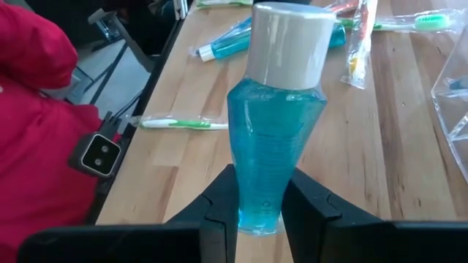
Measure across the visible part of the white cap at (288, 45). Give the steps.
Physical size ≈ 2.1 cm
Opposite edges: (251, 41), (327, 50)
Size in pixels = √((327 - 251)² + (50 - 41)²) = 77 px
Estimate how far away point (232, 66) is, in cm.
35.4
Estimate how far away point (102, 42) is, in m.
2.48
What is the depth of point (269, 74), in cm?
6.5
